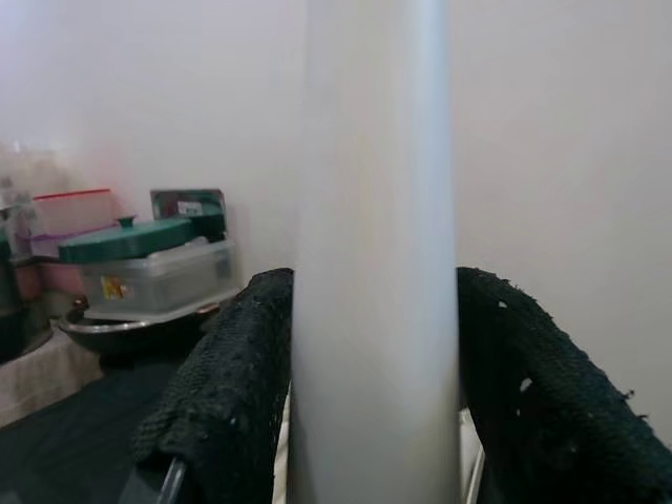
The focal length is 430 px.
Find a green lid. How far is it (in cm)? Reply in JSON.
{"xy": [126, 240], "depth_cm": 81.8}
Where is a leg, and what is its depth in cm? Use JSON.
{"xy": [373, 263], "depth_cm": 7.4}
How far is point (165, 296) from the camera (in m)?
0.852
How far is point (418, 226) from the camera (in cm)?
7.5
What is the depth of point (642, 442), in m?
0.052
